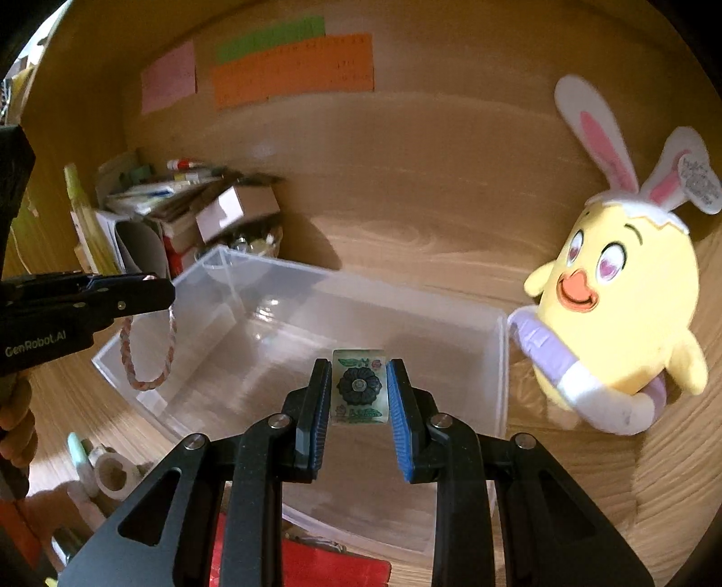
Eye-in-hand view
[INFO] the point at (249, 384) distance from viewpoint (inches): 8.5
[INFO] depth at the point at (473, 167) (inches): 8.7
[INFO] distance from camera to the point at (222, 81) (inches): 9.0
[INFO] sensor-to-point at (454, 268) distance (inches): 11.5
